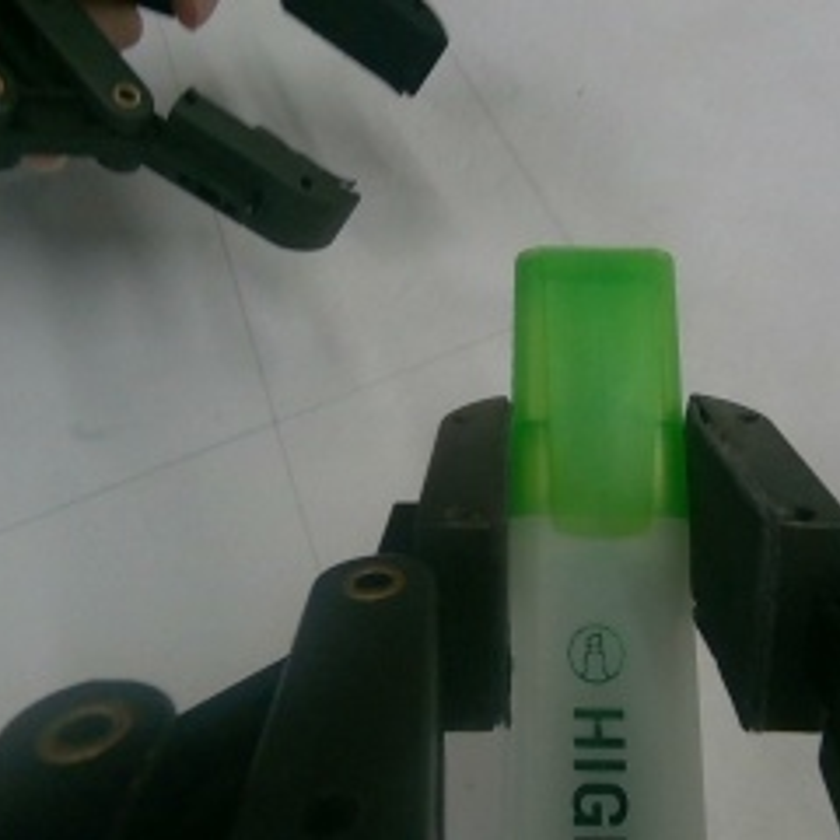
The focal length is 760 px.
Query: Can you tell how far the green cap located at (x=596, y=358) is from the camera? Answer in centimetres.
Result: 8.8 cm.
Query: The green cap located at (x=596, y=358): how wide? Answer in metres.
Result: 0.019 m.
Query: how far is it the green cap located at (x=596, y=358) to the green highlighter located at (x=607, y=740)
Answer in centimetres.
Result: 4.1 cm.
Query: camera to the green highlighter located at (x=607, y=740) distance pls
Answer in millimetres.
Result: 74 mm.
